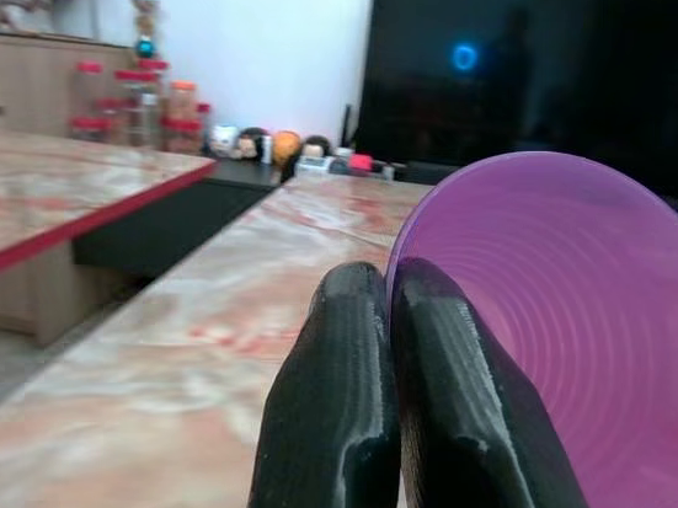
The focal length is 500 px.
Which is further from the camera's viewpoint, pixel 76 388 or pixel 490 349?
pixel 76 388

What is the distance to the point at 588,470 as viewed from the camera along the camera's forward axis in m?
0.113

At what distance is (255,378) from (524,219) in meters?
0.216

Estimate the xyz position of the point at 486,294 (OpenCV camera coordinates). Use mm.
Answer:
(44, 12, 150)

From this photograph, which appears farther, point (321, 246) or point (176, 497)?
point (321, 246)

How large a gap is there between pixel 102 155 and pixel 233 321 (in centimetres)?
63.4

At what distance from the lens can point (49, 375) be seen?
0.940 feet

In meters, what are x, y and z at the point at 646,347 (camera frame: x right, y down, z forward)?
(0.072, 0.022, 0.117)

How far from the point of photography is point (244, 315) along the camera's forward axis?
0.371 m

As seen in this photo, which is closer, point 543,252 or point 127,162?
point 543,252

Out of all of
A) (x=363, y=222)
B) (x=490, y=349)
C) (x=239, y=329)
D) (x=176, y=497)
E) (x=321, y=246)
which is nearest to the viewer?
(x=490, y=349)

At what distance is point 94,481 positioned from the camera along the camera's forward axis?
8.66 inches

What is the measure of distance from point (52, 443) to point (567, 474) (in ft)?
0.825

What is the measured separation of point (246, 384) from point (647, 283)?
229 mm

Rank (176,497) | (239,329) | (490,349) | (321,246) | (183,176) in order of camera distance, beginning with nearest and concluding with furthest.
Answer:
(490,349) → (176,497) → (239,329) → (321,246) → (183,176)

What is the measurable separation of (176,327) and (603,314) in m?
0.286

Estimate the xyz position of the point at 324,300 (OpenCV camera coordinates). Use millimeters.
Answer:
(-2, 7, 79)

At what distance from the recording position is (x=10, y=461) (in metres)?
0.226

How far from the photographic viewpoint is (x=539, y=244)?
0.132 metres

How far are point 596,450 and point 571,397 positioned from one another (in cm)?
1.6

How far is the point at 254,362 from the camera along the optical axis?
0.317m

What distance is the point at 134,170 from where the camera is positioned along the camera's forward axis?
0.791 metres

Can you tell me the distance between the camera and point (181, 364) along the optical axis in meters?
0.308
